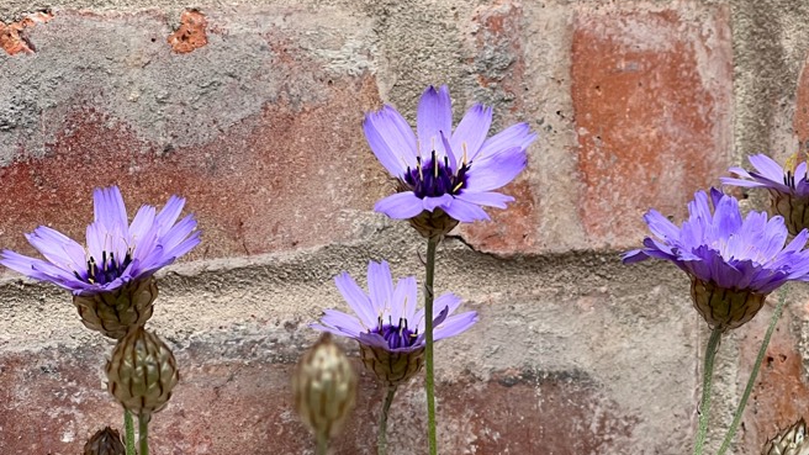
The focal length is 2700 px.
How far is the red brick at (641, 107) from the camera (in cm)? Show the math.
Edges: (627, 1), (625, 247)
Physical span ≈ 6.7 cm
Span in pixels = √((627 − 625)² + (247 − 1)²) = 246 px
Distance from the camera = focal length × physical span / span in pixels = 2700 × 6.7 / 246 = 73.5 cm
